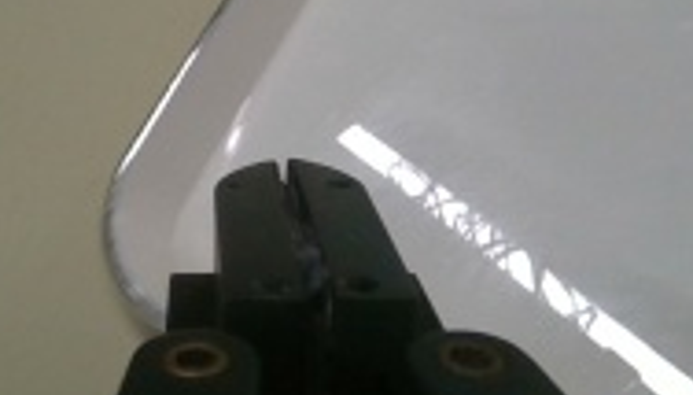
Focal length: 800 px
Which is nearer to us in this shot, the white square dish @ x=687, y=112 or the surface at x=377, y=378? Pretty sure it's the surface at x=377, y=378.
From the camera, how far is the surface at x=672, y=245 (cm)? 15.3 centimeters or so.
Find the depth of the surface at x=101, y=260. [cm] 18.3 centimeters or so.
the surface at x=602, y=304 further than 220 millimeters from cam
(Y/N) N
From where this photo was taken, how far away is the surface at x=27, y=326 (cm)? 18.0 centimeters, roughly.
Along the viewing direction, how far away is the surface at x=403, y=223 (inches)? Estimated at 6.6 inches.
